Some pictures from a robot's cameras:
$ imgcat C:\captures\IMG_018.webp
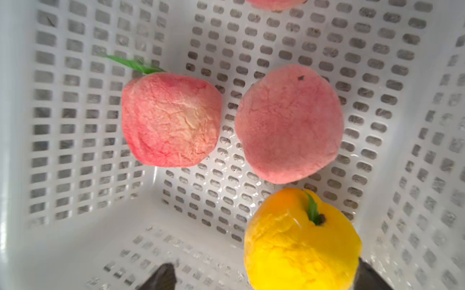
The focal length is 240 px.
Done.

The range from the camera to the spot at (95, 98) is 18.0 cm.
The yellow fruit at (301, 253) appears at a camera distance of 13.1 cm.
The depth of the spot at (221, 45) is 20.0 cm.
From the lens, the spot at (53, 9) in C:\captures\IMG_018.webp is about 14.5 cm away.
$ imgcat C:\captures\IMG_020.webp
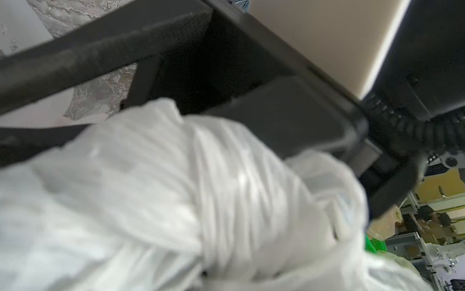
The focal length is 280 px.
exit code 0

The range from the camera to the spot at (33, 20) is 16.6 cm.
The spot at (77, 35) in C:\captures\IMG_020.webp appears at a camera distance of 6.9 cm.
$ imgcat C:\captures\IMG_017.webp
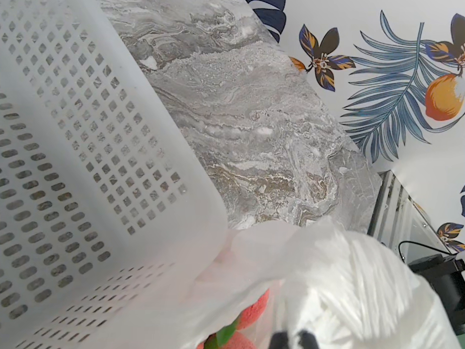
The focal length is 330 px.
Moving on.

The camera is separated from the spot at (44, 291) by 28.3 cm.
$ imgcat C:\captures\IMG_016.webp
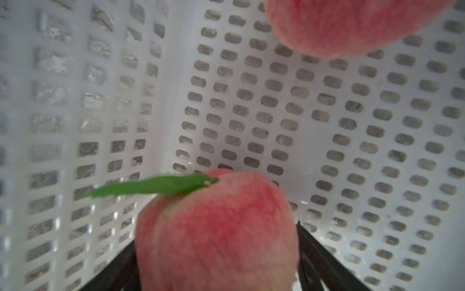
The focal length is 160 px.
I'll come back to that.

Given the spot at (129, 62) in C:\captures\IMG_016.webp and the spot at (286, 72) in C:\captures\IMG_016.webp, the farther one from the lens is the spot at (286, 72) in C:\captures\IMG_016.webp.
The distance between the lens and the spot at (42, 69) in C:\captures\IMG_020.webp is 6.3 cm.
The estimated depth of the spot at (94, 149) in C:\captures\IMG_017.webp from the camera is 31.1 cm.
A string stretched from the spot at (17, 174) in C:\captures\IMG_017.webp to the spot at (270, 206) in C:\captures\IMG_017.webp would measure 26.5 cm.
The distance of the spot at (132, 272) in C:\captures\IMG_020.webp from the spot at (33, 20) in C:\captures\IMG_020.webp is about 18.4 cm.
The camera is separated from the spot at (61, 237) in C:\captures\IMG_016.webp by 7.7 cm.
